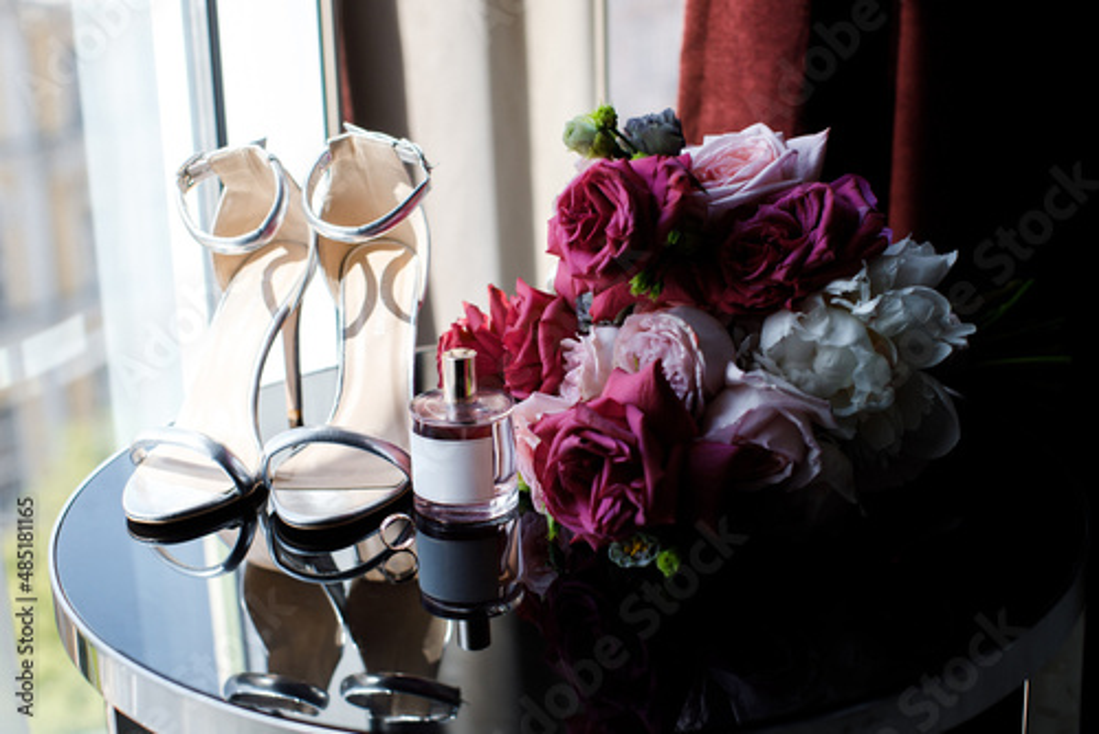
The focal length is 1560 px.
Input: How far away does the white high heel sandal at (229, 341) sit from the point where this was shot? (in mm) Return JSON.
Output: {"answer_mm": 1018}
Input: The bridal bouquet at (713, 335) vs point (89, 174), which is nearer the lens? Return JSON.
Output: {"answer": "bridal bouquet at (713, 335)"}
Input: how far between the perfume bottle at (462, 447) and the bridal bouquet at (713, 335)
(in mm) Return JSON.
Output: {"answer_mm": 154}
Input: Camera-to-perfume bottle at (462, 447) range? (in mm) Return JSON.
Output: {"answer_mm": 859}
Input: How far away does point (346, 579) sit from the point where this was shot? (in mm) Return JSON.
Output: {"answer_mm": 854}
